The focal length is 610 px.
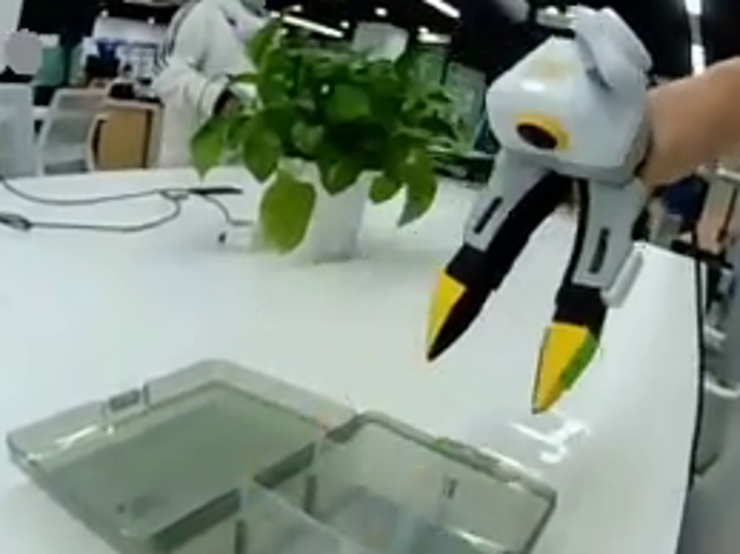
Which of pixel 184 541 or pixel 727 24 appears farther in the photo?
pixel 727 24

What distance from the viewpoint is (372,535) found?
0.291m

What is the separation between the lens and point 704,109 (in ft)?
1.008

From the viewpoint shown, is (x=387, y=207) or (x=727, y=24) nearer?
(x=387, y=207)

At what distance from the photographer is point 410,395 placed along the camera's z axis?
460mm

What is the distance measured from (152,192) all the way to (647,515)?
3.222 feet

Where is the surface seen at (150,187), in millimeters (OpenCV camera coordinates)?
(-435, -186, 1135)

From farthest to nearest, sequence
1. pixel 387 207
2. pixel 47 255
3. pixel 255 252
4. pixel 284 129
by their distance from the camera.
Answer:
1. pixel 387 207
2. pixel 255 252
3. pixel 284 129
4. pixel 47 255

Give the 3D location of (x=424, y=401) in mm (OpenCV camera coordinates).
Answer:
(42, 95, 456)

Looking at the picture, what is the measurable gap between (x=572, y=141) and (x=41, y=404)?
0.352 meters

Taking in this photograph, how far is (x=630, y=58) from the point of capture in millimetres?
250

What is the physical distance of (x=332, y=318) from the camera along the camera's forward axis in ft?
1.944

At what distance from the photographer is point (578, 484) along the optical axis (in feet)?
1.216

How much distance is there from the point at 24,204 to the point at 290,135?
0.474m

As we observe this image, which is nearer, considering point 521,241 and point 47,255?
point 521,241

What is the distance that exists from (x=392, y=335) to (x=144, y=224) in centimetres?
44.9

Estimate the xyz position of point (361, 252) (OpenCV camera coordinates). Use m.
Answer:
(-0.012, -0.036, 0.879)

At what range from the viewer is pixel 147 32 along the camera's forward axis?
16.873 ft

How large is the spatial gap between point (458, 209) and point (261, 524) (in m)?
1.342

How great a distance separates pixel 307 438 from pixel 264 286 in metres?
0.347

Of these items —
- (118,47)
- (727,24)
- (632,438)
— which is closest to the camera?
(632,438)

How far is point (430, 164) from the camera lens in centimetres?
74.6

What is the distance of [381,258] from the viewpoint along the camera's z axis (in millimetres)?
870
